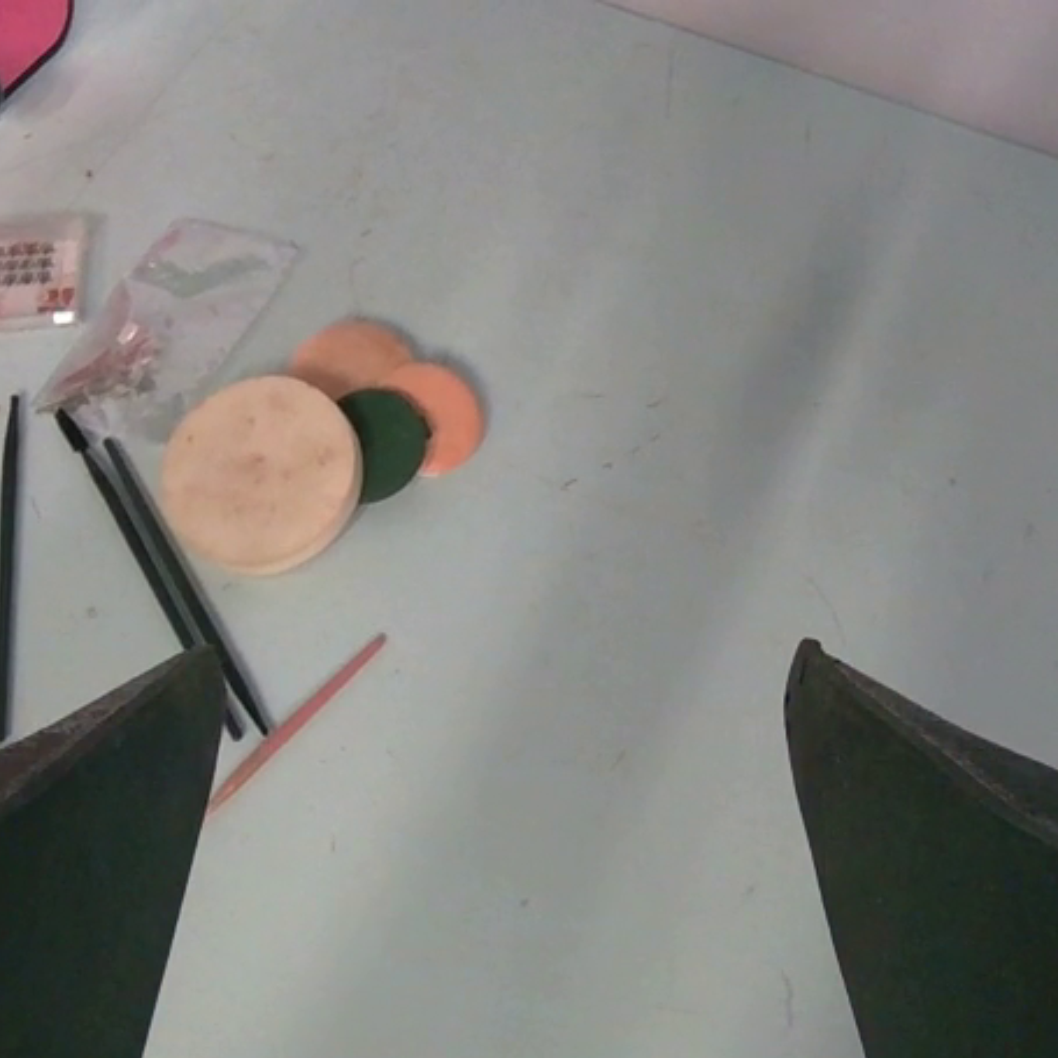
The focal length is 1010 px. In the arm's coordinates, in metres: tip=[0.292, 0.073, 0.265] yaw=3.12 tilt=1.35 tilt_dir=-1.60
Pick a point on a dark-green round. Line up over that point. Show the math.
Dark-green round: pixel (389, 424)
Where the gripper would land: (492, 902)
Error right in the image ≈ -0.046 m
Error up in the image ≈ 0.197 m
Image right, in the arm's axes = (cos(yaw), sin(yaw)) = (cos(3.12), sin(3.12)) = (-1.000, 0.022)
Image up, in the arm's axes = (-sin(yaw), cos(yaw)) = (-0.022, -1.000)
Move = error right × image right + error up × image up = -0.046 × (-1.000, 0.022) + 0.197 × (-0.022, -1.000) = (0.042, -0.198) m
Target = tip + move = (0.292, 0.073) + (0.042, -0.198) = (0.334, -0.125) m
Length of the move = √(0.042² + (-0.198)²) = 0.202 m
Lined up before the move (within 0.02 m)? 0.202 ≥ 0.02, so no
